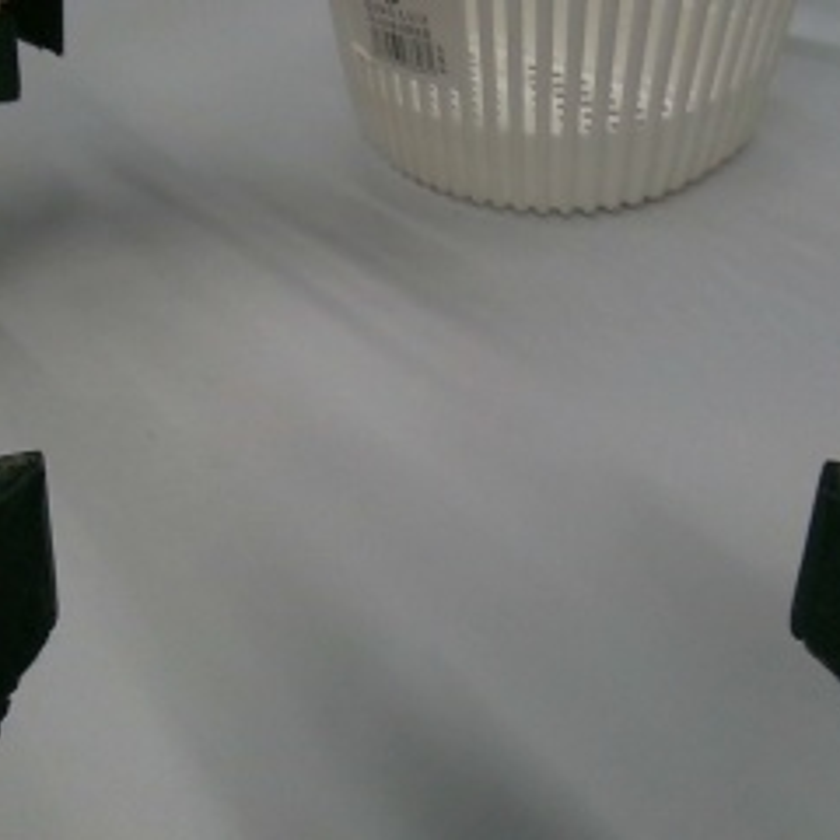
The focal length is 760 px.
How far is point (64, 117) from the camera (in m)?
0.35
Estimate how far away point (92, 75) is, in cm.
37.4
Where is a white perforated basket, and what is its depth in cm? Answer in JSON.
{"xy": [523, 138], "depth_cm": 22.6}
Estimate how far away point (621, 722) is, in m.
0.15
